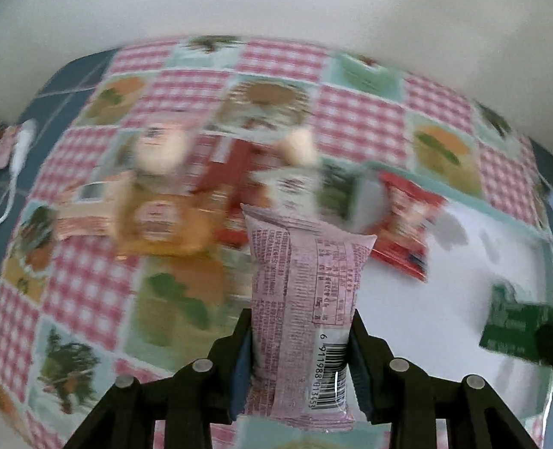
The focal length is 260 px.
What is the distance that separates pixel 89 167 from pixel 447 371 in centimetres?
46.1

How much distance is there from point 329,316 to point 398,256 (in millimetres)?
147

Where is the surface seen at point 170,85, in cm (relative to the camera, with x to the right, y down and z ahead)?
(-15.7, -20.4, 32.6)

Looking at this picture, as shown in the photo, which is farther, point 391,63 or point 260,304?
point 391,63

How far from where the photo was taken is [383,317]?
20.4cm

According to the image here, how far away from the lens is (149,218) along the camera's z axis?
195mm

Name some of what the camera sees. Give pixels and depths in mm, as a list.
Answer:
- green packet (513, 327): 166 mm
- pink snack packet (304, 293): 94 mm
- red packet (406, 228): 199 mm

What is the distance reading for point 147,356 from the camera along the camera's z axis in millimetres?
188

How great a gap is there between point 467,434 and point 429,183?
24.5 cm

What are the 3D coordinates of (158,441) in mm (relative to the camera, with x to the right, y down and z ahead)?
(-107, 179, 151)

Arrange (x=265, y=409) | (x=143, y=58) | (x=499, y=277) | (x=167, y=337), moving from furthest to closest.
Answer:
(x=143, y=58) > (x=499, y=277) > (x=167, y=337) > (x=265, y=409)

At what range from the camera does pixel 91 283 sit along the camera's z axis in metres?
0.212

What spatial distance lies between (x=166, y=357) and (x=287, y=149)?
0.214m

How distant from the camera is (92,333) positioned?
7.54 inches

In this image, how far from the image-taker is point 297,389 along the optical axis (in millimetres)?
87

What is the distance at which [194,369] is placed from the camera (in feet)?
0.235

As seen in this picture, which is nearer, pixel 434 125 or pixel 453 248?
pixel 453 248

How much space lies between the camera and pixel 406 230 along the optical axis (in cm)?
19.9
